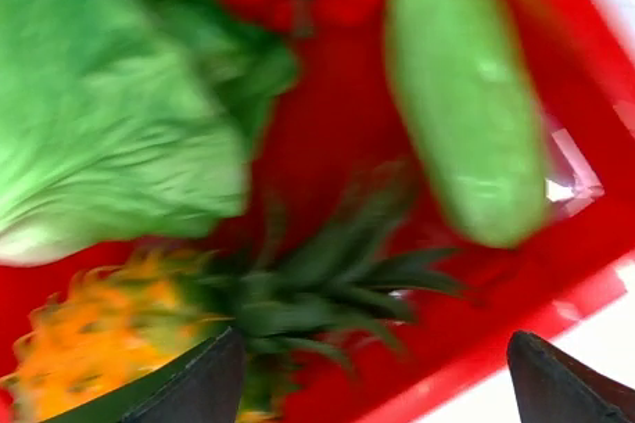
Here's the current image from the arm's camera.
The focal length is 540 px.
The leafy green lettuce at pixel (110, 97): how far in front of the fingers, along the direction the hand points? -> 75 millimeters.
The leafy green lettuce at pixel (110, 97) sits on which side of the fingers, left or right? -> Left.
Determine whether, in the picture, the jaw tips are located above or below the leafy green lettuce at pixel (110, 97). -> Below.
